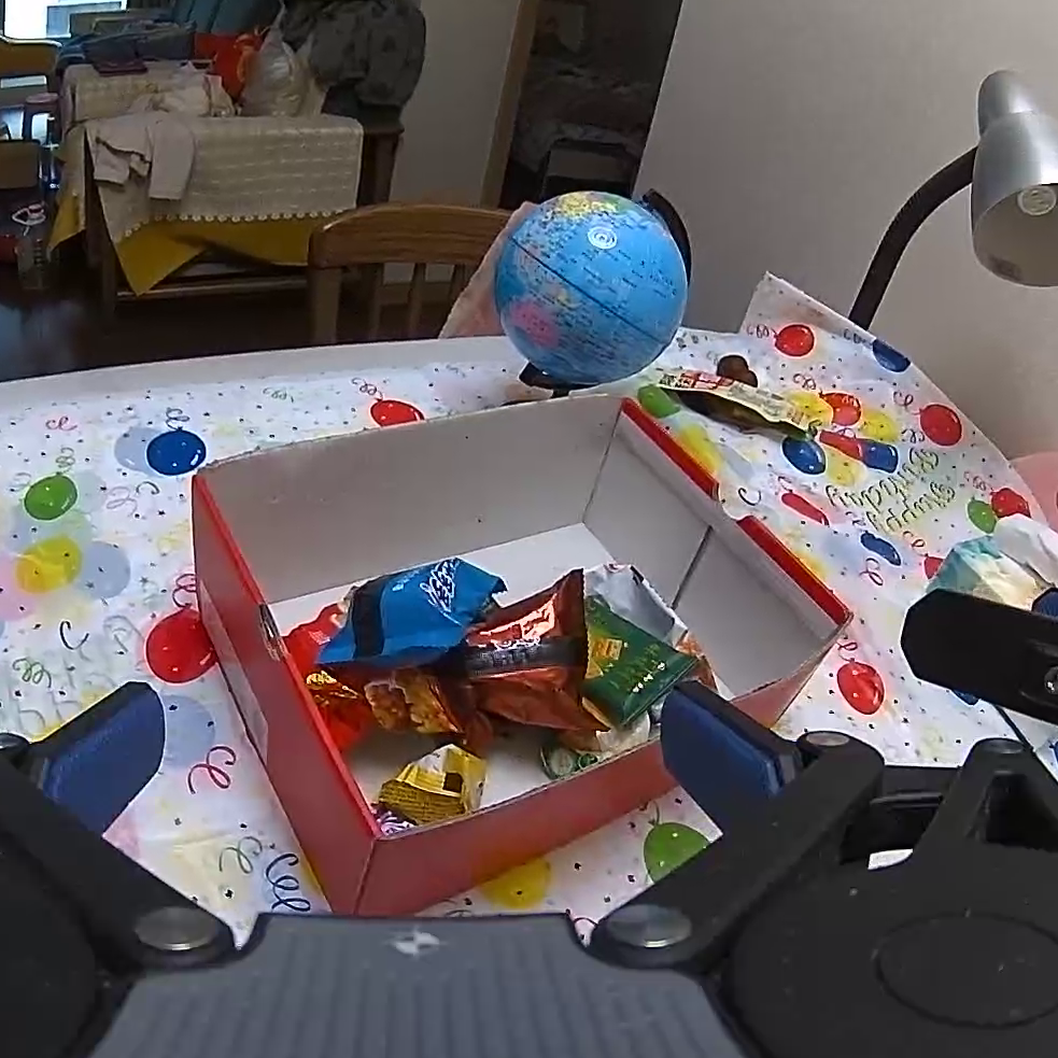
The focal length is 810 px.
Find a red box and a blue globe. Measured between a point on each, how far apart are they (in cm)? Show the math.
Red box: at (538, 492), depth ≈ 53.4 cm
Blue globe: at (592, 273), depth ≈ 50.4 cm
Difference across the image ≈ 14.6 cm
Depth difference = 53.4 − 50.4 = 3.0 cm
Total distance = √(difference across the image² + depth difference²) = √(14.6² + 3.0²) = 14.9 cm
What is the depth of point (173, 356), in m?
2.042
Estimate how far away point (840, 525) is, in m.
0.616
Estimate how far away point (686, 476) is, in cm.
47.2
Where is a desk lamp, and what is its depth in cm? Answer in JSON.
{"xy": [1046, 210], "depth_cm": 46.3}
